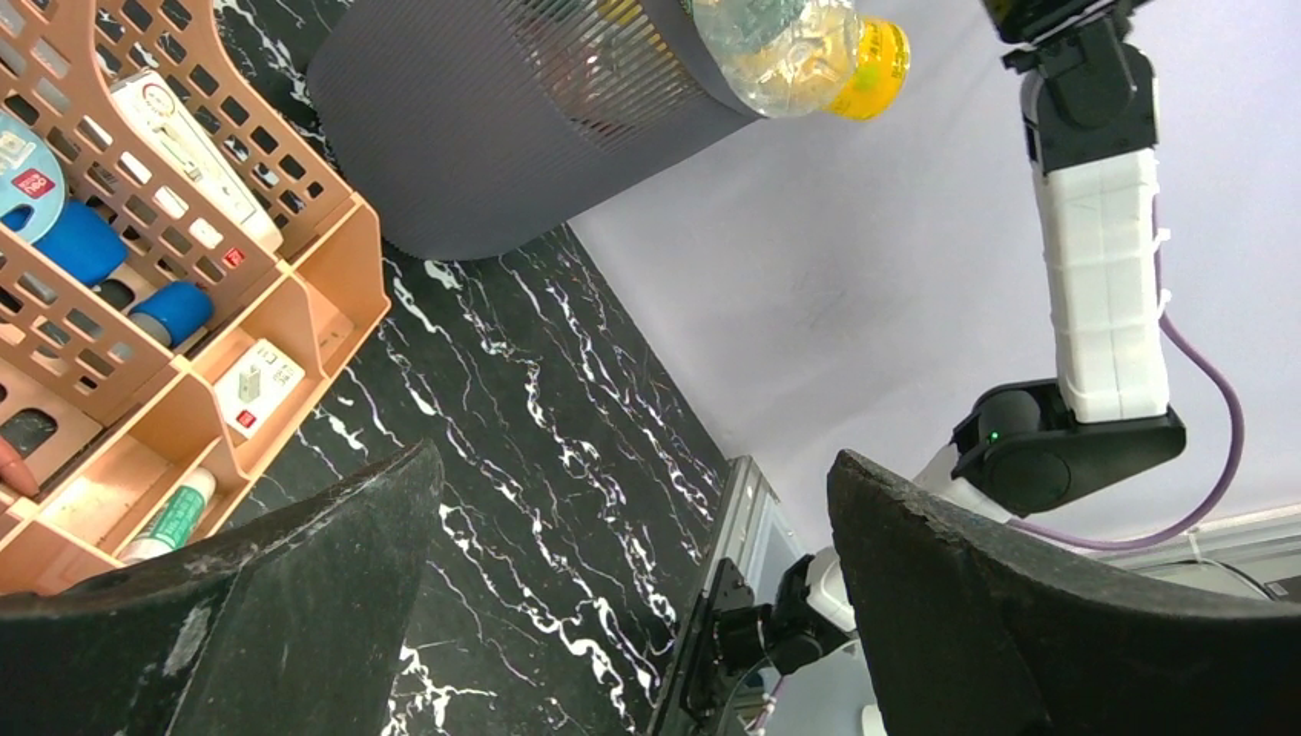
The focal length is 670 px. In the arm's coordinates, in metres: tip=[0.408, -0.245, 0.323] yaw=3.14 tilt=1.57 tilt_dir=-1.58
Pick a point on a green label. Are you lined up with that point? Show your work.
Green label: at (174, 525)
Spot straight below the gripper: (88, 676)
Offset right in the image: about -0.012 m, ignoring height (the point only appears right of the landing spot because of the viewpoint)
Offset up in the image: about 0.051 m
Image right, in the arm's axes = (cos(yaw), sin(yaw)) = (cos(3.14), sin(3.14)) = (-1.000, 0.002)
Image up, in the arm's axes = (-sin(yaw), cos(yaw)) = (-0.002, -1.000)
Move = offset right * image right + offset up * image up = -0.012 * (-1.000, 0.002) + 0.051 * (-0.002, -1.000) = (0.012, -0.051) m
Target = tip + move = (0.408, -0.245) + (0.012, -0.051) = (0.420, -0.296) m
Distance to move = sqrt(0.012^2 + (-0.051)^2) = 0.052 m
Lined up (within 0.02 m)? 0.052 >= 0.02, so no
